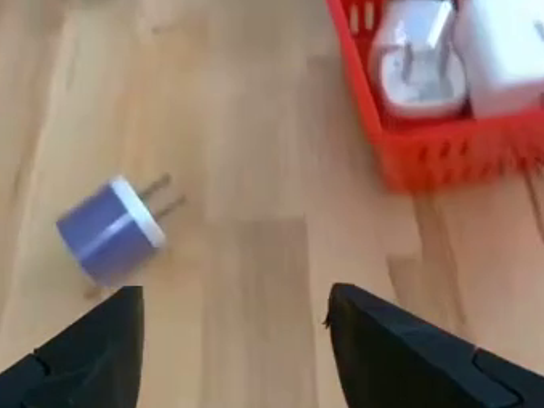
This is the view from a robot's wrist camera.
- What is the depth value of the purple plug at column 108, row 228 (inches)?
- 7.8 in or so.
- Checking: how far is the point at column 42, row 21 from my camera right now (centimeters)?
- Estimated at 30.8 cm.
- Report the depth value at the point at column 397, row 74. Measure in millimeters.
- Maybe 213 mm.
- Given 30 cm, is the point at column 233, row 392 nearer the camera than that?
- yep
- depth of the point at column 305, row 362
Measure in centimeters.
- I'd estimate 19.8 cm.
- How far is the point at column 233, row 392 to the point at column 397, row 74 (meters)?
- Just about 0.137 m.
